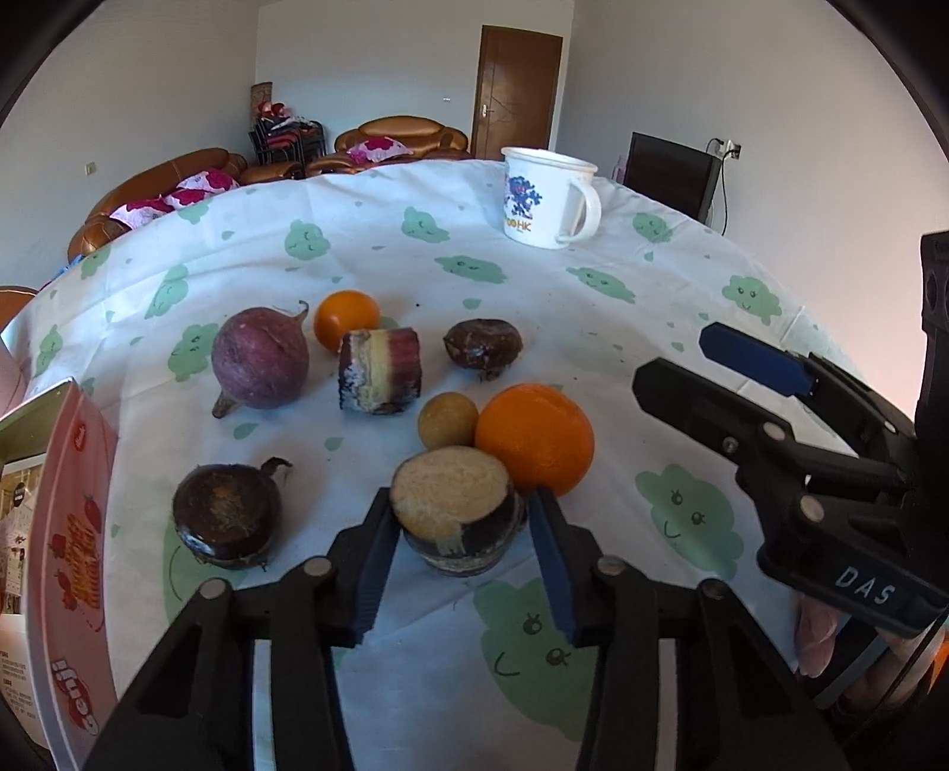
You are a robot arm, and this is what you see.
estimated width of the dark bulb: 0.036 m.
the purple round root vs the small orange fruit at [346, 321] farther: The small orange fruit.
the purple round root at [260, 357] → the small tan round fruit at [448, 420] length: 0.085 m.
